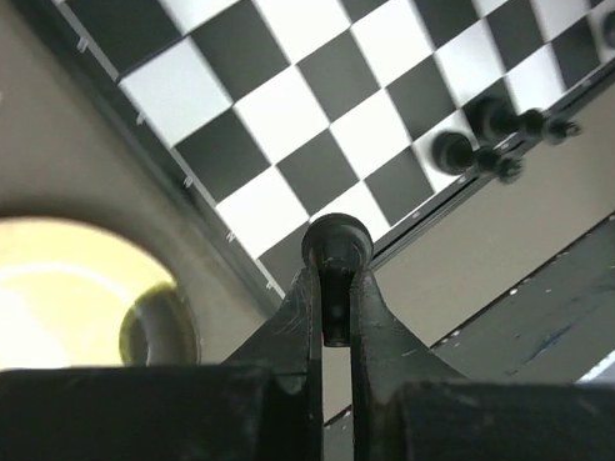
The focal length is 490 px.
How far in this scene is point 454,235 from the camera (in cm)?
32.0

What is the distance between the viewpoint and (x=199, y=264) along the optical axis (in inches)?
10.66

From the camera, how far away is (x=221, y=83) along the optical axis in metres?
0.23

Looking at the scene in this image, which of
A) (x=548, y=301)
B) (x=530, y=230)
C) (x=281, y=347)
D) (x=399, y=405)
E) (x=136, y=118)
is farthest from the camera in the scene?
(x=548, y=301)

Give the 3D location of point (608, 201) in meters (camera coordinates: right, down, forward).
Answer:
(0.230, -0.022, 0.357)

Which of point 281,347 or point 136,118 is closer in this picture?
point 281,347

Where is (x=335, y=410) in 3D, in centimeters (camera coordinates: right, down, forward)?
(0.5, 3.2, 8.6)

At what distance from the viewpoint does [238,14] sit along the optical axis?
0.22m

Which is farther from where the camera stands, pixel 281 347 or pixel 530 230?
pixel 530 230

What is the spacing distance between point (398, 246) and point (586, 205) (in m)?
0.17

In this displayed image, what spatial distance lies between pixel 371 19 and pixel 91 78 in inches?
5.31

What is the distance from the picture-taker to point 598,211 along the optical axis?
357 millimetres

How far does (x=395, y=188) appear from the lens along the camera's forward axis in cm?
27.3

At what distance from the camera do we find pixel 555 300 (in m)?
0.36

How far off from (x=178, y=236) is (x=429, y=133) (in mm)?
149

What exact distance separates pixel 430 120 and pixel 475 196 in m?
0.08

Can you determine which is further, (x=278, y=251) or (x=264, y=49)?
(x=278, y=251)

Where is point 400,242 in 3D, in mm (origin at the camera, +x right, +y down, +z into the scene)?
(54, 7, 283)

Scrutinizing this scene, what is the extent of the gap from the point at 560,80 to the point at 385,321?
261 millimetres

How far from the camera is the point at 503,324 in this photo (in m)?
0.35

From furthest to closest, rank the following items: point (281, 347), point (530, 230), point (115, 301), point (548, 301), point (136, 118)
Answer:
point (548, 301), point (530, 230), point (115, 301), point (136, 118), point (281, 347)

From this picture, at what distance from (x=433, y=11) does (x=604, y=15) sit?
12.4 centimetres

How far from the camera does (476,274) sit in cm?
33.6
